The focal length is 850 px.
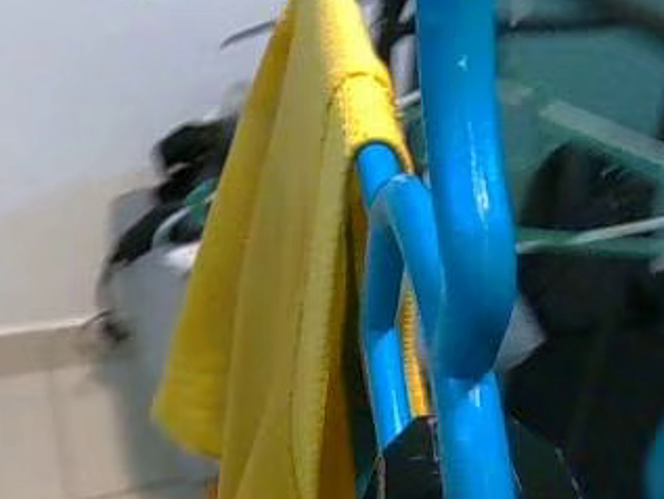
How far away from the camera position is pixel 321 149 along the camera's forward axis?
0.504 feet

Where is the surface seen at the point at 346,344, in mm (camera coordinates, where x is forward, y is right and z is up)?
(147, 3, -17)

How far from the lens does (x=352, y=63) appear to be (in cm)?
15.1

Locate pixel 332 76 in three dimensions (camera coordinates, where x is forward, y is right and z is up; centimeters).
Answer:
(15.2, 0.0, 3.0)

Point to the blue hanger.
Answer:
[455, 214]

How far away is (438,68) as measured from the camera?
0.254ft

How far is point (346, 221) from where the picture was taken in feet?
0.484

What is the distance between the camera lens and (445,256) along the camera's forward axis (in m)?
0.074

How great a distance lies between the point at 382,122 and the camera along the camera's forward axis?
138 mm

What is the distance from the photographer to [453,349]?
0.075 meters

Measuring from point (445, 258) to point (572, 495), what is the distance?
0.089ft

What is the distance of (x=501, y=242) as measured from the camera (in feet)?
0.244

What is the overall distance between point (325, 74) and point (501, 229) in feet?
0.287
